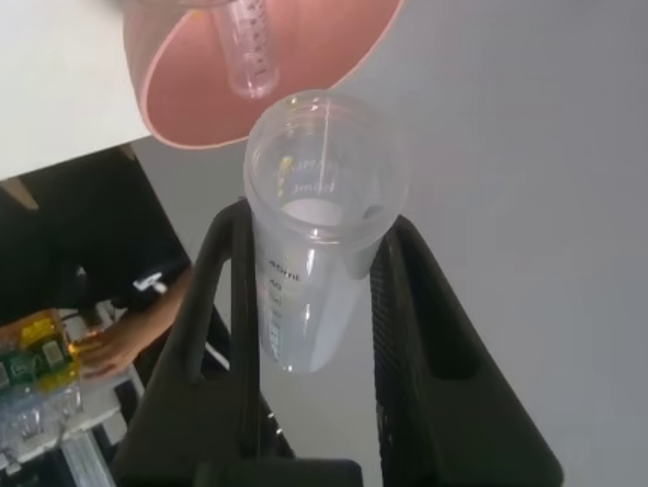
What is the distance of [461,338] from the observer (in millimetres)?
88

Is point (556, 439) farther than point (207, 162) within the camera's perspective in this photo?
No

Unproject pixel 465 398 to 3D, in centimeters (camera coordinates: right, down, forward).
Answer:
(2.1, 2.4, 7.7)

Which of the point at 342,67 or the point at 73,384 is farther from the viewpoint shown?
the point at 73,384

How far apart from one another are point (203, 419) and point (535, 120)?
0.945 feet

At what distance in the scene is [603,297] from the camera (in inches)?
12.34

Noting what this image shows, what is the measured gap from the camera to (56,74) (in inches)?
10.50

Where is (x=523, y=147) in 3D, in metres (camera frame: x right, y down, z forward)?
(0.121, -0.059, 0.315)

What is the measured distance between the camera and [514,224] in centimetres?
34.2

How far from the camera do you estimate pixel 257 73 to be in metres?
0.29

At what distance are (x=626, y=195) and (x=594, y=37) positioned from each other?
84 mm

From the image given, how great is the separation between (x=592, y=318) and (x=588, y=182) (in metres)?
0.09

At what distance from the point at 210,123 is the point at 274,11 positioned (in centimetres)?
7.8

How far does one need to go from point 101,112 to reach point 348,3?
178mm

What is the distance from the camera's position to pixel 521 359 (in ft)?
1.25

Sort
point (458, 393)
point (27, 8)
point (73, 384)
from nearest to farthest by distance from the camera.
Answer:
point (458, 393), point (27, 8), point (73, 384)

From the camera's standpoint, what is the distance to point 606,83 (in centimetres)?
26.7

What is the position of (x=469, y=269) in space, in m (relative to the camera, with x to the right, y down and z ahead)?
(0.109, 0.020, 0.388)

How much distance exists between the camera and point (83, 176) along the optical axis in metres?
0.89

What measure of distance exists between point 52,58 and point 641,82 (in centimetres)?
30.4

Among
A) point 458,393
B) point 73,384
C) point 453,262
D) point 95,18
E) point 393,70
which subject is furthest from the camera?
point 73,384

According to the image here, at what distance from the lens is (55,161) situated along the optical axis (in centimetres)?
34.4
